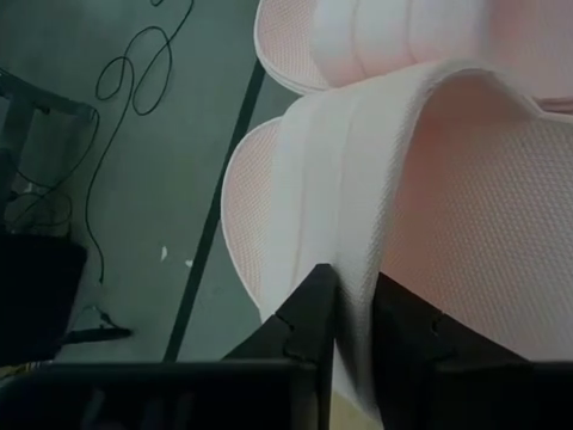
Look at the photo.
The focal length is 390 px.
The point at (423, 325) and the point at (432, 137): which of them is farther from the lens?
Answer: The point at (432, 137)
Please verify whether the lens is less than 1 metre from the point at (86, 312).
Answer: Nope
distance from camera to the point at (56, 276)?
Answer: 2.05 metres
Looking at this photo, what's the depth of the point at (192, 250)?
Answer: 1.66 metres
